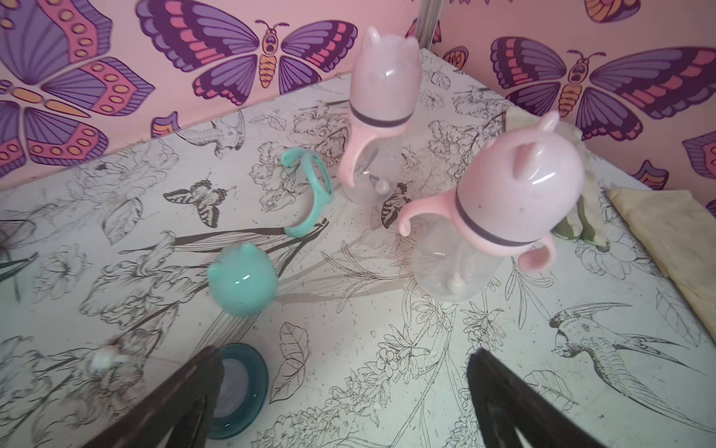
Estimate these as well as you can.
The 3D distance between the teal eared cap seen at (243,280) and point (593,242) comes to 437 millimeters.
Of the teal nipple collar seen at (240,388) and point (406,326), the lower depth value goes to the teal nipple collar seen at (240,388).
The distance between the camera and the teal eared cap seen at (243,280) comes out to 243 millimeters.
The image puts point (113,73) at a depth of 355 millimeters.
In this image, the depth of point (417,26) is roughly 622 millimeters.
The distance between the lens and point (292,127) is 438 millimeters.
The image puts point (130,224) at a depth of 322 millimeters.
